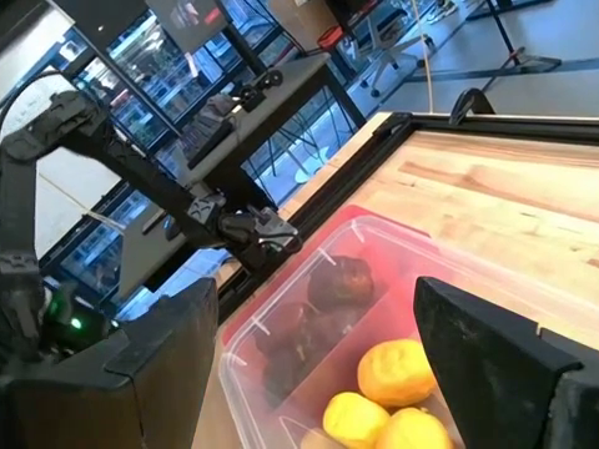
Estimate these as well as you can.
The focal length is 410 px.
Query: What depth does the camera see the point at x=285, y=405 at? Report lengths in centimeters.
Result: About 37.5 centimeters.
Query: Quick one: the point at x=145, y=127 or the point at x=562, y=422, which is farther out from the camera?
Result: The point at x=145, y=127.
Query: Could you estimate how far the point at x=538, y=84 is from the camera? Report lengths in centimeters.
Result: About 212.1 centimeters.
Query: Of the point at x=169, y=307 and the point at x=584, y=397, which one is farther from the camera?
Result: The point at x=169, y=307.
